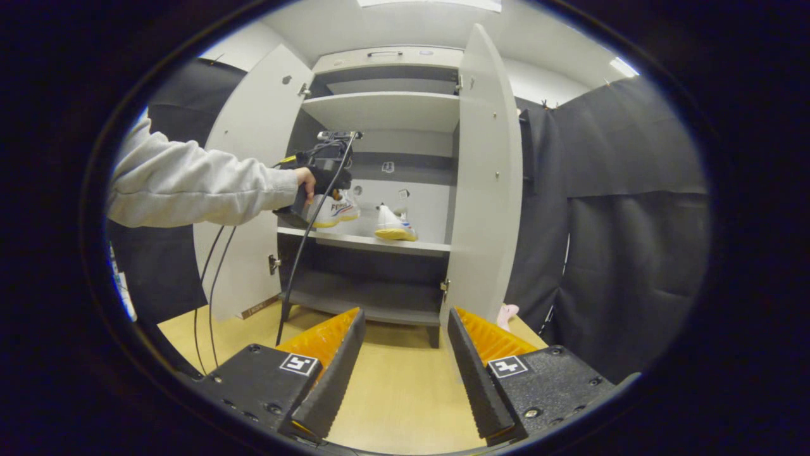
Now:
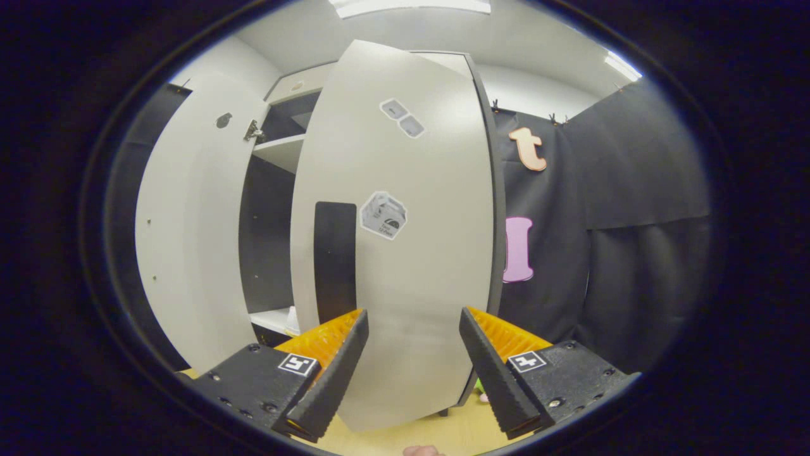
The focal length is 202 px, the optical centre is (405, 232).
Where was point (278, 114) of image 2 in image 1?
[319, 81]
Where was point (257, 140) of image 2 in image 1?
[305, 97]
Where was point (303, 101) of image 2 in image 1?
[341, 74]
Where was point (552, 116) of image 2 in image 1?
[544, 102]
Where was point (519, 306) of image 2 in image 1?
hidden
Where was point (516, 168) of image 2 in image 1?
hidden
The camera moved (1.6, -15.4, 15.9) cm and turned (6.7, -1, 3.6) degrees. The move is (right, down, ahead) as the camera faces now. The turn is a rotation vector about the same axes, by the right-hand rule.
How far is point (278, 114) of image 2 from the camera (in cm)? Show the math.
In image 1: (319, 81)
Lens distortion: too large to triangulate
Depth by eye: about 36.8 cm
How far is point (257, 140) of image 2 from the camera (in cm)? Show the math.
In image 1: (305, 97)
Lens distortion: too large to triangulate
Depth by eye: about 32.6 cm
